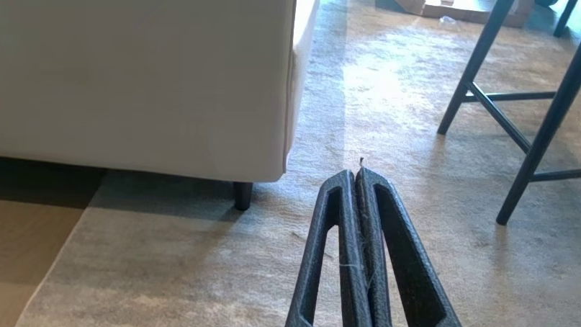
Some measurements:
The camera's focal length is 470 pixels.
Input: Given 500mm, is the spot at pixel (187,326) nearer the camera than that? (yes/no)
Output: No
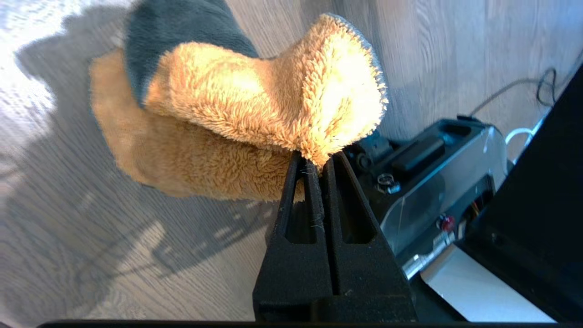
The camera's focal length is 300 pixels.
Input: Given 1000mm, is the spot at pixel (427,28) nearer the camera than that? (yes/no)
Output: Yes
